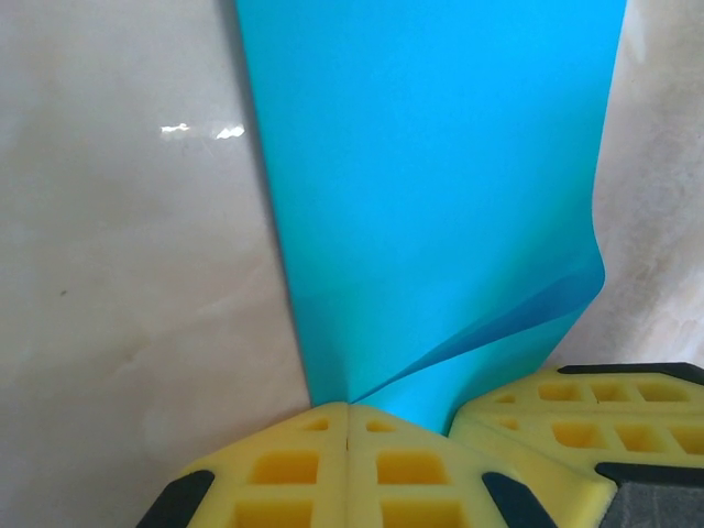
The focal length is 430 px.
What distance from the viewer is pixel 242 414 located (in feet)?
0.262

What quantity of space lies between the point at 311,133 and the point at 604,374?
99 millimetres

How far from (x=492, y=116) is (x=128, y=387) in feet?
0.279

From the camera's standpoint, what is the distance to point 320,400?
0.292 ft

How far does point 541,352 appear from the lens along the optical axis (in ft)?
0.428

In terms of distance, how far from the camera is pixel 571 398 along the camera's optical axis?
11.2cm

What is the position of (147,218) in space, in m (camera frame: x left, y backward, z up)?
(0.028, -0.061, 0.007)

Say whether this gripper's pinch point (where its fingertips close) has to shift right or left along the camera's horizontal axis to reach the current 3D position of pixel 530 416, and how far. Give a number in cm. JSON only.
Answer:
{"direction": "right", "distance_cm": 4.3}

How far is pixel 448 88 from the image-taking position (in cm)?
8.2

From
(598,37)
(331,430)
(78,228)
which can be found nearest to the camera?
(78,228)

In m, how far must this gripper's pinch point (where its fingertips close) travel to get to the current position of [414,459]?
0.025

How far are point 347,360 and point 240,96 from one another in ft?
0.176

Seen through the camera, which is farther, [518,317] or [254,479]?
[518,317]

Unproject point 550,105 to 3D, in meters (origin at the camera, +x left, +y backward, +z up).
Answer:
(-0.047, -0.099, 0.037)

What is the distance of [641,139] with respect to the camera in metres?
0.127

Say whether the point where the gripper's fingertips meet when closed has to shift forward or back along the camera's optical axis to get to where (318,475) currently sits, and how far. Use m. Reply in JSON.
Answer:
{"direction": "back", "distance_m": 0.030}

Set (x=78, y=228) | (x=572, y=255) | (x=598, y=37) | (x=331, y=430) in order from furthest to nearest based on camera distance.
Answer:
(x=572, y=255) > (x=598, y=37) > (x=331, y=430) > (x=78, y=228)

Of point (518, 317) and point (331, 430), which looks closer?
point (331, 430)

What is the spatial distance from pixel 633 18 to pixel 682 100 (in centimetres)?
4.4

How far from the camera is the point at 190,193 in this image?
6.3cm

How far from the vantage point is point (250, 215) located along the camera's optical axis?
2.71 inches

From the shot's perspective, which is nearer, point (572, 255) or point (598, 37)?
point (598, 37)

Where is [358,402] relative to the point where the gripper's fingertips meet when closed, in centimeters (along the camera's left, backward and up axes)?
(-0.2, -0.1, 0.5)

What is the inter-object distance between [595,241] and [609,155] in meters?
0.025

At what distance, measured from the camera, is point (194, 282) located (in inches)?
2.64

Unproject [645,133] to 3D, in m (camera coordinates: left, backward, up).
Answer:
(-0.089, -0.127, 0.040)
